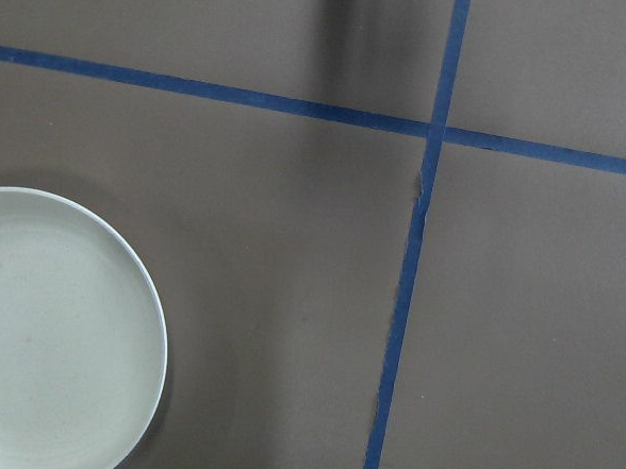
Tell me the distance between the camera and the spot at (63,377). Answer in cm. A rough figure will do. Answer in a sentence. The picture puts the spot at (63,377) at a depth of 34 centimetres.
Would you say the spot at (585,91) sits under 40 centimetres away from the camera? yep
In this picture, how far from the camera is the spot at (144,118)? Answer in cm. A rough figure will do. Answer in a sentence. Looking through the camera, the spot at (144,118) is about 33 centimetres away.
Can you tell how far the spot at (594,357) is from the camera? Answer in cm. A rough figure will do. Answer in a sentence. The camera sees the spot at (594,357) at a depth of 33 centimetres.
